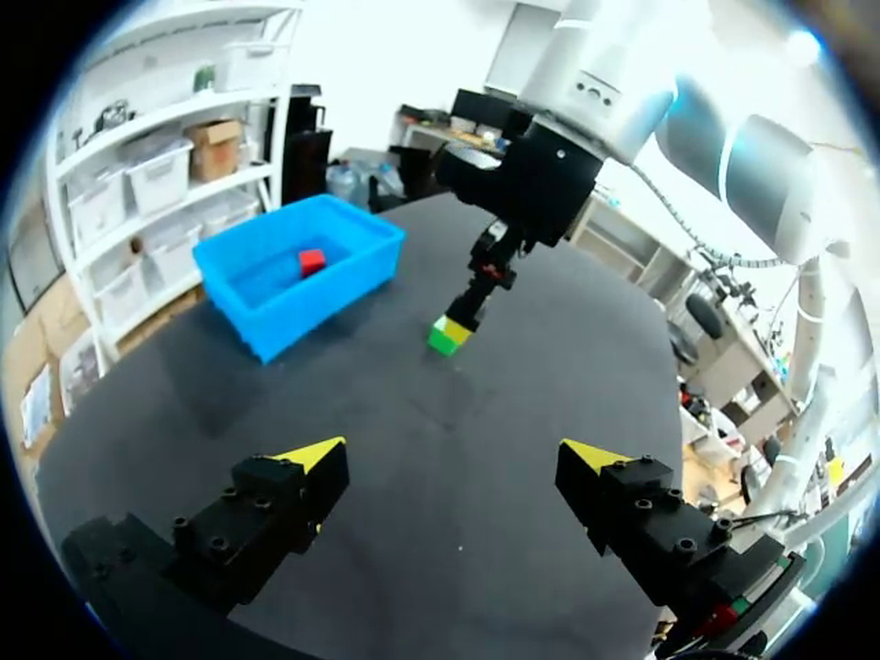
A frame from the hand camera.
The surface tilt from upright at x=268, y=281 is 88°.
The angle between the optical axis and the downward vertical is 47°.
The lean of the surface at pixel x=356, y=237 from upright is 1°.
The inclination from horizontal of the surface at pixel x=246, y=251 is 86°.
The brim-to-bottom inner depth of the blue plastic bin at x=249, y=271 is 7 cm.
